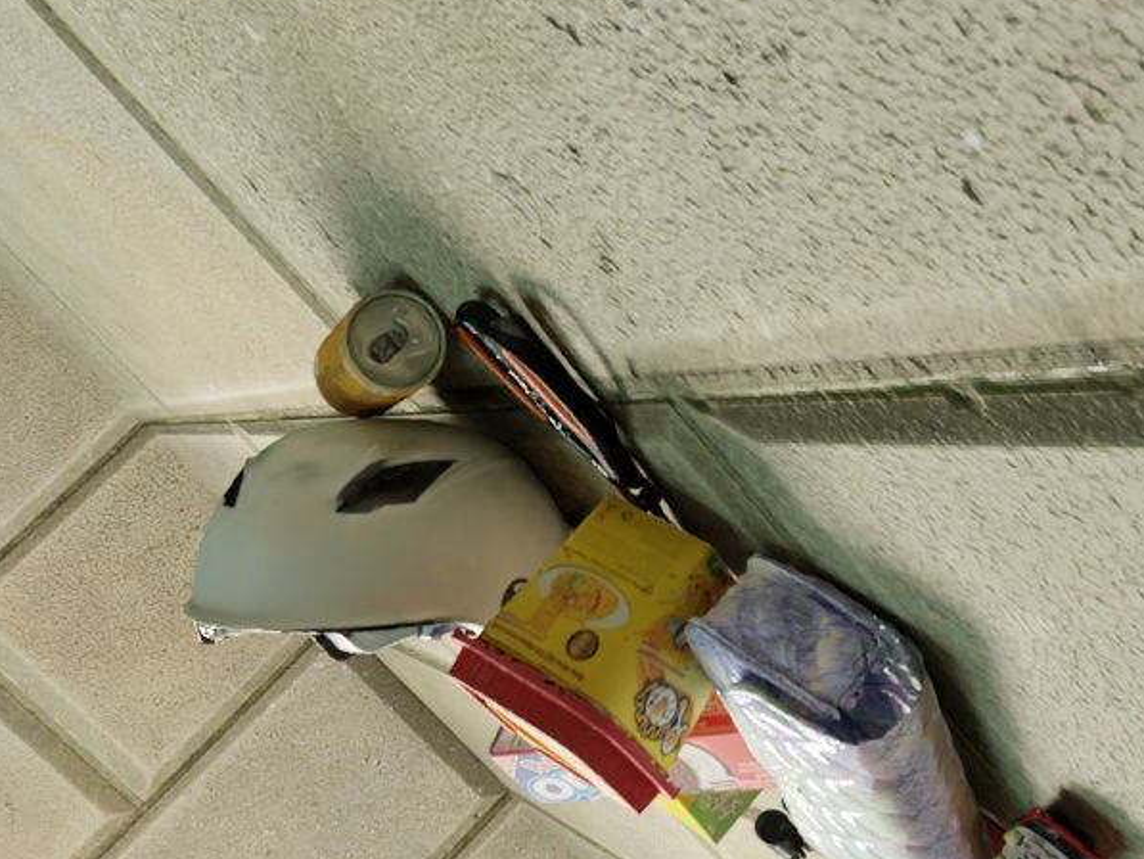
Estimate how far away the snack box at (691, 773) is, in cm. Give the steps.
Edge pixels: (529, 748), (743, 739)
Real size ≈ 12.7 cm
Size in the image = √((743 - 529)² + (748 - 739)²) = 214 px
Focal length ≈ 1760 px
Distance = focal length × real size / size in the image = 1760 × 12.7 / 214 = 104.4 cm
